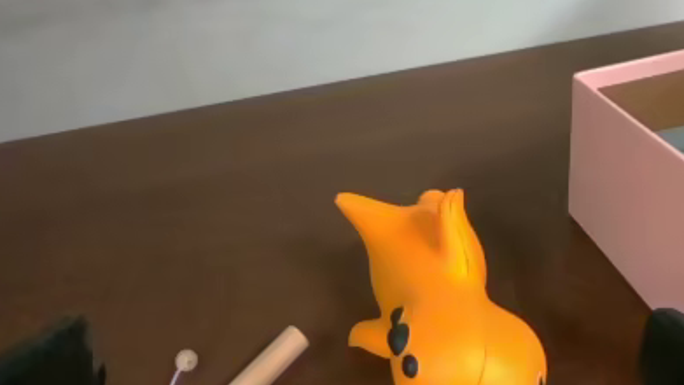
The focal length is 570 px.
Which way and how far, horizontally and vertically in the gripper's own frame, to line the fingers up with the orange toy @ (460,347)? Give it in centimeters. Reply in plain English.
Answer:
In the gripper's frame, pointing the fingers straight at the orange toy @ (460,347) calls for a shift of 3.5cm to the right and 9.9cm down.
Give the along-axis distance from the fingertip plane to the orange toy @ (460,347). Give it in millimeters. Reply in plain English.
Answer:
The forward offset of the orange toy @ (460,347) from the gripper's fingertips along the tool axis is 95mm.
